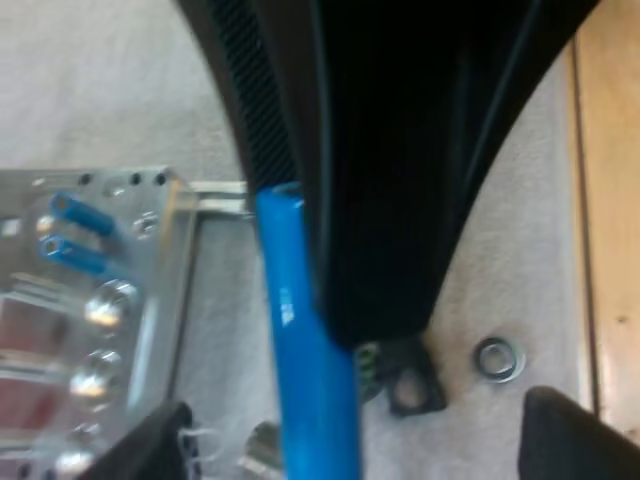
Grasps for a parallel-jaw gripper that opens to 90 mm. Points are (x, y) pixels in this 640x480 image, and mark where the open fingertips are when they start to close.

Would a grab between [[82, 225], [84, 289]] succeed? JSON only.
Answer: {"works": false, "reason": "blocked"}

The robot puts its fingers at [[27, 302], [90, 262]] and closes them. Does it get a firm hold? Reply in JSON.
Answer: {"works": false, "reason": "finger_hits_object"}

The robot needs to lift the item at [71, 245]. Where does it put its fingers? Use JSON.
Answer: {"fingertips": [[54, 266], [112, 247]]}

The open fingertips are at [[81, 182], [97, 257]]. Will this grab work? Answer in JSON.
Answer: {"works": false, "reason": "blocked"}

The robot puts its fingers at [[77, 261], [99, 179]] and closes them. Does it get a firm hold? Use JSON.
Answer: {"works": false, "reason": "blocked"}

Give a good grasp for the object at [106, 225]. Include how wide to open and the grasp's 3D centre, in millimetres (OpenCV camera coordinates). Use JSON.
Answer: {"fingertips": [[54, 217], [125, 222]], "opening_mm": 63, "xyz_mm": [-178, -23, 448]}

